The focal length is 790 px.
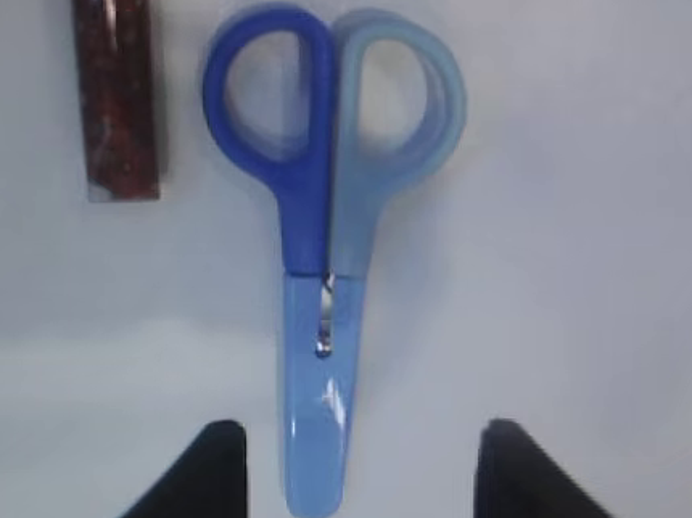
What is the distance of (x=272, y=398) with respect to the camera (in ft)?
0.629

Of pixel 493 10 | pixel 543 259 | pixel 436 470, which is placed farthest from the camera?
pixel 436 470

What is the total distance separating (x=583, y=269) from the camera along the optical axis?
0.182m

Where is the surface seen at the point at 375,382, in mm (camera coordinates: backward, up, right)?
(-191, -30, 7)

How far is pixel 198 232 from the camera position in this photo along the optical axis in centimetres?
17.5

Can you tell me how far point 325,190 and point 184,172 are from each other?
0.031 m

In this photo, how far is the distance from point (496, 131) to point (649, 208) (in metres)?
0.040

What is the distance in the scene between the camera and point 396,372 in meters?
0.190

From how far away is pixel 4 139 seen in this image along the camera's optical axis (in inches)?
6.49

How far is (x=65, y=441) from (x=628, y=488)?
5.63 inches

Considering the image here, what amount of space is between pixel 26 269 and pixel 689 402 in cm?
16.1

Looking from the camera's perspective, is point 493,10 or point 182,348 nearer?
point 493,10

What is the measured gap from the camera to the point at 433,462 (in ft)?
0.658

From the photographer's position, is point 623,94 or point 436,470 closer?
point 623,94

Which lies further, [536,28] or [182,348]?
[182,348]

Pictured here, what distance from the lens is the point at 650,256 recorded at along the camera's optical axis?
7.13 inches

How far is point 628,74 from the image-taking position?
0.542 ft

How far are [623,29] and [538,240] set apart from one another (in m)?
0.047

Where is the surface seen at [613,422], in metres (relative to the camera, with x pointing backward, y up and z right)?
(-0.198, -0.041, 0.067)

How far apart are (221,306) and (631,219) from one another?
0.095 m

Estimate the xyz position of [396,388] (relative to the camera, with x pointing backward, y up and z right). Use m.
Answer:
(-0.192, -0.032, 0.012)

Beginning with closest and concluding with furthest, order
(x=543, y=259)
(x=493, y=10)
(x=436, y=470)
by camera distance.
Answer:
(x=493, y=10) < (x=543, y=259) < (x=436, y=470)

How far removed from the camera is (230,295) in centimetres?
18.0
